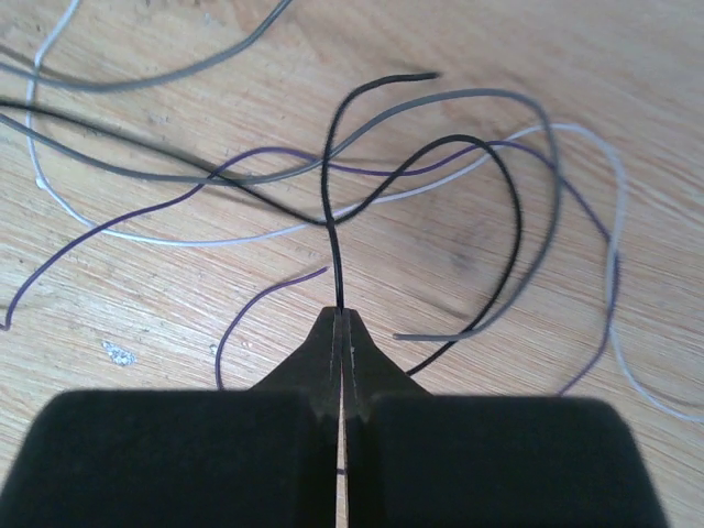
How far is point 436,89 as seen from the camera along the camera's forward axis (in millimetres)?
183

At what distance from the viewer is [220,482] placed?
0.03 metres

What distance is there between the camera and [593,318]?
20.9 cm

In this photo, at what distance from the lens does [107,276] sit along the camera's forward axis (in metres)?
0.20

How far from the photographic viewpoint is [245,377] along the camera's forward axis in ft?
0.70

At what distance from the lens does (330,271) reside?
20.1 centimetres

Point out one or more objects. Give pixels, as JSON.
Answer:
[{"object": "black wire", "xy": [330, 220]}]

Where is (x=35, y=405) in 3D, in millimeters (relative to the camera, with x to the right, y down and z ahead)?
(-159, 69, 212)

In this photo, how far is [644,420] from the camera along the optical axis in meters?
0.22

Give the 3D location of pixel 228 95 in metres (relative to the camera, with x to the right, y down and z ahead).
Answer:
(-0.053, -0.073, 0.182)

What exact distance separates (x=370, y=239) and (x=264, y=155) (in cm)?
5.9

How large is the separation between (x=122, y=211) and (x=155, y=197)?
1.7 cm

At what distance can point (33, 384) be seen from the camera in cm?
21.0

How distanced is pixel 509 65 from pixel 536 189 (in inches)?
2.15

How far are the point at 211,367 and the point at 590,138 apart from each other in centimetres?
20.5

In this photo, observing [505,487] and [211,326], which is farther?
[211,326]

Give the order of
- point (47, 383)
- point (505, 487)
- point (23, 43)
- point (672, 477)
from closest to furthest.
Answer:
point (505, 487) → point (23, 43) → point (47, 383) → point (672, 477)

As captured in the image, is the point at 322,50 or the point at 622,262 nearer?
the point at 322,50
